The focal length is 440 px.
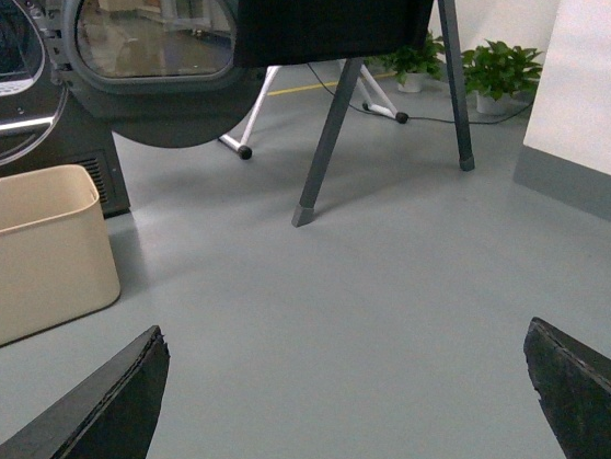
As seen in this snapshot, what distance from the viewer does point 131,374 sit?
0.267 feet

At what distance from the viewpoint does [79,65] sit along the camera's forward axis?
94.5 centimetres

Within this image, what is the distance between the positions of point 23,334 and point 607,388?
3.239 feet

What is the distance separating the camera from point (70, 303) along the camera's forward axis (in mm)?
862

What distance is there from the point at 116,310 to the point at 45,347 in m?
0.15

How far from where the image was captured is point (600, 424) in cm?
7.8

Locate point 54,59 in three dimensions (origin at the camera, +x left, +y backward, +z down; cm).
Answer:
(55.0, -94.4, -37.2)

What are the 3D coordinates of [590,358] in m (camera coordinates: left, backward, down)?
(-0.054, -0.082, 0.024)

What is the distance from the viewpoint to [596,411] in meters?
0.08

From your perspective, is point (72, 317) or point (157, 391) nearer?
point (157, 391)

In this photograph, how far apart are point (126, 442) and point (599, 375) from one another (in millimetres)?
87

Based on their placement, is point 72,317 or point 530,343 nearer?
point 530,343

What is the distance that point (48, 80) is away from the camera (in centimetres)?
101.0

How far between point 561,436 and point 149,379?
0.280 feet

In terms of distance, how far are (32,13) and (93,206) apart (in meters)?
0.46

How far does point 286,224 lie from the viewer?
47.59 inches

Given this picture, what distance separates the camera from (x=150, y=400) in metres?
0.09

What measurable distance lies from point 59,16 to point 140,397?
41.88 inches

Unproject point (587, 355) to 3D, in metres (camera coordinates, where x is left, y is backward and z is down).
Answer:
(-0.054, -0.083, 0.024)

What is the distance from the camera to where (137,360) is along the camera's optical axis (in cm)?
8.5
